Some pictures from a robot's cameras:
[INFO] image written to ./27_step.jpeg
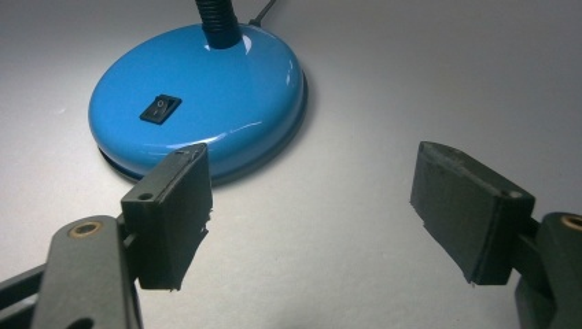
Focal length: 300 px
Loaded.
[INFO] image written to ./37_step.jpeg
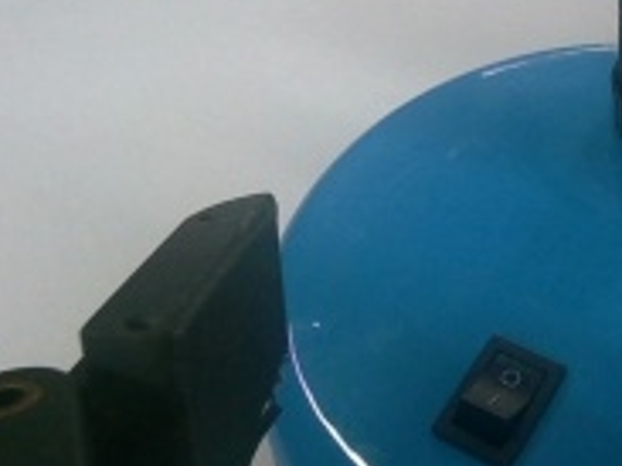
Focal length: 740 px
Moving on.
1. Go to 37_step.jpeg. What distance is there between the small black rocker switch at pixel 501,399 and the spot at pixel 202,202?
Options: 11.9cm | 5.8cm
11.9cm
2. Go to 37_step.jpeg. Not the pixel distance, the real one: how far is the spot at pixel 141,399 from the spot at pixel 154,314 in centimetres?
0.8cm.
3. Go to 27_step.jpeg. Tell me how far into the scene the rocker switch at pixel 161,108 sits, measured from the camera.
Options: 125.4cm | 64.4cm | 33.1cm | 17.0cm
17.0cm
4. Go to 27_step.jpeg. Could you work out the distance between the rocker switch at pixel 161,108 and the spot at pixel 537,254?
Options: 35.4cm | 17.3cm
17.3cm
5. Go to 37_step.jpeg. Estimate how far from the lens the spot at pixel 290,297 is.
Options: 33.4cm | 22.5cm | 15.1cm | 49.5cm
15.1cm
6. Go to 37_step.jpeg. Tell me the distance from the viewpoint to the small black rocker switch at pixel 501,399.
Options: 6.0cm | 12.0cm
12.0cm
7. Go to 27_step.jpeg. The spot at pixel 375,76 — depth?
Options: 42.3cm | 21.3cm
21.3cm
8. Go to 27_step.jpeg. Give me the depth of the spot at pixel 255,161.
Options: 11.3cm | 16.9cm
16.9cm
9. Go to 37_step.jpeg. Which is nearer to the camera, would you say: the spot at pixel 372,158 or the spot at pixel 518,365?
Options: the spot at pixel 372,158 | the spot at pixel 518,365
the spot at pixel 518,365
